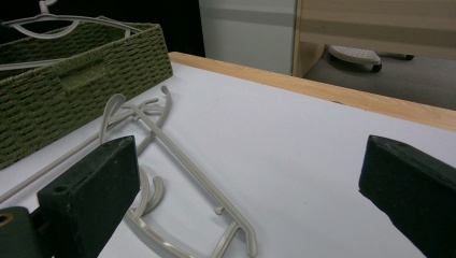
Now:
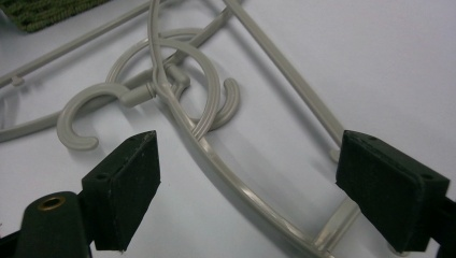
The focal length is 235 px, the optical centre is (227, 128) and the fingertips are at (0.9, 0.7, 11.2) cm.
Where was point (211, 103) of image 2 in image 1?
[143, 195]
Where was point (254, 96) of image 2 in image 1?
[174, 184]
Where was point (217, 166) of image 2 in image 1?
[149, 234]
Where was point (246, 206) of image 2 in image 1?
[165, 252]
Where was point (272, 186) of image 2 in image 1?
[185, 238]
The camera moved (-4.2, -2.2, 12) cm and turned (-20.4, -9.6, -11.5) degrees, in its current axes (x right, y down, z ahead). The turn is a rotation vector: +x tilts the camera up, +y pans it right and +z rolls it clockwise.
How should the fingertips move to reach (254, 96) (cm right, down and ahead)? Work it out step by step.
Same point in image 1: (174, 184)
Lens distortion: small
With the camera's turn undone = (174, 184) rotated by (20.4, 9.6, 11.5) degrees = (213, 92)
Parallax in x = 213 − 254 = -41 px
Pixels from centre = 213 − 227 = -14 px
Depth = (focal length × move right − pixels from centre × move ahead) / parallax = (235 × (-4.2) − (-14) × 12) / (-41) = (-987 − (-168)) / (-41) = -819 / (-41) = 20.0 cm
Right of the camera = (x − centre x) × depth / focal length = (254 − 227) × 20.0 / 235 = 2.3 cm
Down from the camera = (y − centre y) × depth / focal length = (96 − 128) × 20.0 / 235 = -2.7 cm
Offset = (right, down, depth) − fingertips = (2.3, -2.7, 20.0) − (0.9, 0.7, 11.2) = (1.4, -3.4, 8.8) cm
Between the fingers? no
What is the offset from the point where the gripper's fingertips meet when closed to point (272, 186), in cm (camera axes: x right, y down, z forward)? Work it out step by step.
Same point in image 1: (185, 238)
Lens distortion: small
With the camera's turn undone = (185, 238) rotated by (20.4, 9.6, 11.5) degrees = (216, 141)
Parallax in x = 216 − 272 = -56 px
Pixels from centre = 216 − 227 = -11 px
Depth = (focal length × move right − pixels from centre × move ahead) / parallax = (235 × (-4.2) − (-11) × 12) / (-56) = (-987 − (-132)) / (-56) = -855 / (-56) = 15.3 cm
Right of the camera = (x − centre x) × depth / focal length = (272 − 227) × 15.3 / 235 = 2.9 cm
Down from the camera = (y − centre y) × depth / focal length = (186 − 128) × 15.3 / 235 = 3.8 cm
Offset = (right, down, depth) − fingertips = (2.9, 3.8, 15.3) − (0.9, 0.7, 11.2) = (2.0, 3.1, 4.1) cm
Between the fingers? no
